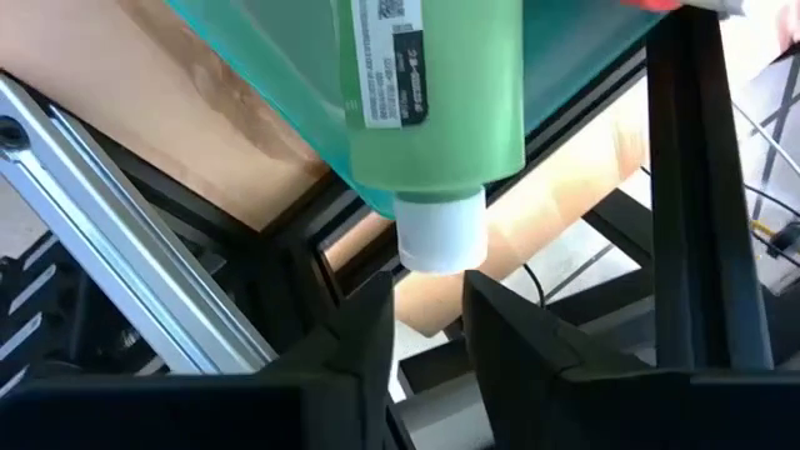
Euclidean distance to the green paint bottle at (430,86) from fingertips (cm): 5.2
